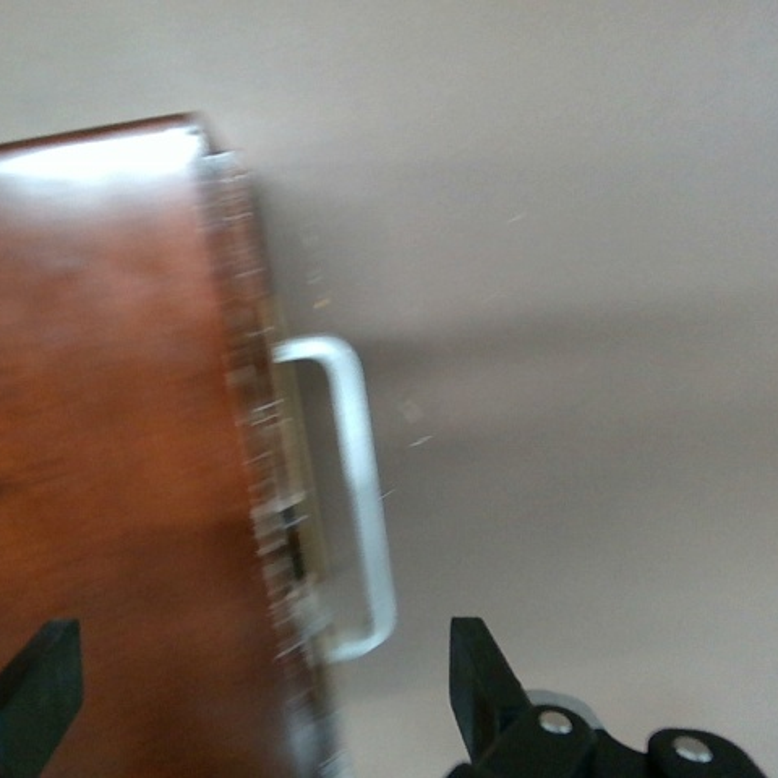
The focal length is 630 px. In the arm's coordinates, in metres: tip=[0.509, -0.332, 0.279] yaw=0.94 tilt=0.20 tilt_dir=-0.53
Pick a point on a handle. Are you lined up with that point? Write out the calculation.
Handle: pixel (341, 363)
Spot straight below the gripper: (273, 492)
Gap right in the image ≈ 0.031 m
Gap up in the image ≈ 0.037 m
Image right, in the arm's axes = (cos(yaw), sin(yaw)) = (cos(0.94), sin(0.94)) = (0.590, 0.808)
Image up, in the arm's axes = (-sin(yaw), cos(yaw)) = (-0.808, 0.590)
Move = gap right × image right + gap up × image up = 0.031 × (0.590, 0.808) + 0.037 × (-0.808, 0.590) = (-0.012, 0.047) m
New position = tip + move = (0.509, -0.332) + (-0.012, 0.047) = (0.497, -0.285) m
Length of the move = √((-0.012)² + 0.047²) = 0.049 m
Lined up (within 0.02 m)? 0.049 ≥ 0.02, so no
